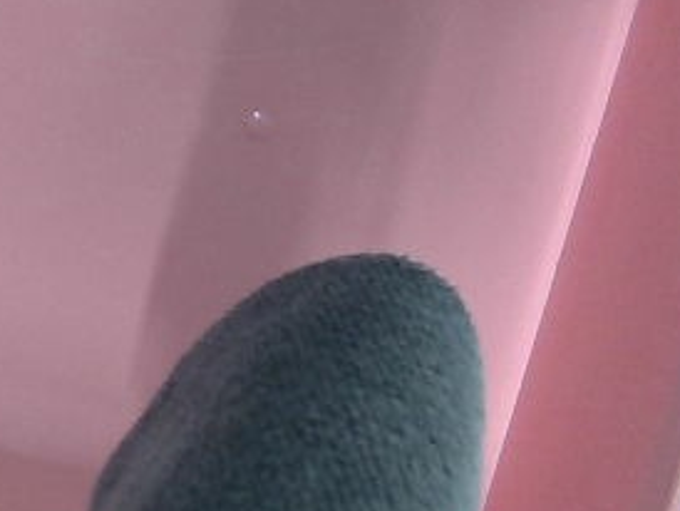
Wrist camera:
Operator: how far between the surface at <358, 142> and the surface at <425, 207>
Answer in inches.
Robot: Around 1.2 in, point to point.
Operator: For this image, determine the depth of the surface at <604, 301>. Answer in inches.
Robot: The surface at <604, 301> sits about 14.5 in away.
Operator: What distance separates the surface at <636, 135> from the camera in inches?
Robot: Roughly 15.1 in.
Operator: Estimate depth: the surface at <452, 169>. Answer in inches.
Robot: Roughly 15.6 in.
